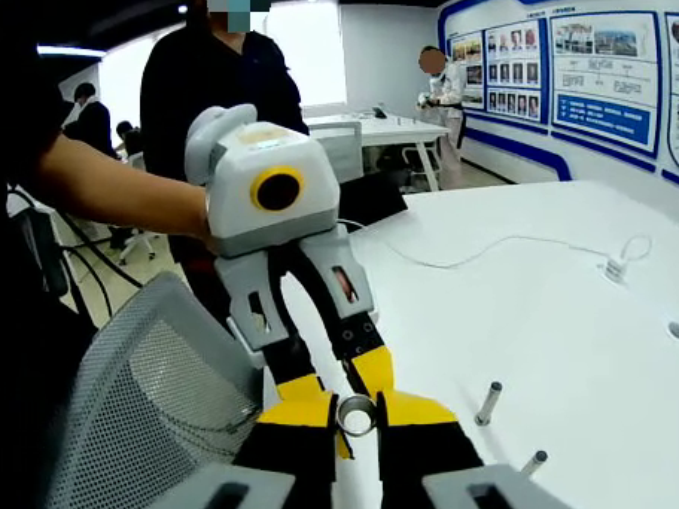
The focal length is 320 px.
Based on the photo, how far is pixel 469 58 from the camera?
3.212 meters

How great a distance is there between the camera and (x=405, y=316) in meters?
0.418

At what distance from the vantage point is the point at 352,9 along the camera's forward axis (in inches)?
139.06

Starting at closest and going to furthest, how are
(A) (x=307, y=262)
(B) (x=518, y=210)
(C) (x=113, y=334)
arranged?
(A) (x=307, y=262), (C) (x=113, y=334), (B) (x=518, y=210)

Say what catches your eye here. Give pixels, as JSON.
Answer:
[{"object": "mesh chair", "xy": [154, 404]}]

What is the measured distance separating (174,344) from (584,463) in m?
0.422

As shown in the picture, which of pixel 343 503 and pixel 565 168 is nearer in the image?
pixel 343 503

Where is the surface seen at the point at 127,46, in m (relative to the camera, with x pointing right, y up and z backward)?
(-3.375, 3.148, -3.216)

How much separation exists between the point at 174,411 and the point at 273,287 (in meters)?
0.187

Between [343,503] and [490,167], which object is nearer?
[343,503]

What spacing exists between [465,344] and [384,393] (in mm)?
286

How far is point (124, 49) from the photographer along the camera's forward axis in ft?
10.572

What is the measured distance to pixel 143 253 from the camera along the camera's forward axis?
2.513m

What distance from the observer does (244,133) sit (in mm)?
162

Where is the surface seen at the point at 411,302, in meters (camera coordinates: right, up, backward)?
(0.103, -0.070, -0.441)

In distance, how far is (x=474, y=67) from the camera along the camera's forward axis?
318.6 centimetres

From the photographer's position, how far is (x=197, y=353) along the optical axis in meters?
0.303

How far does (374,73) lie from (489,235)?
4.296 meters
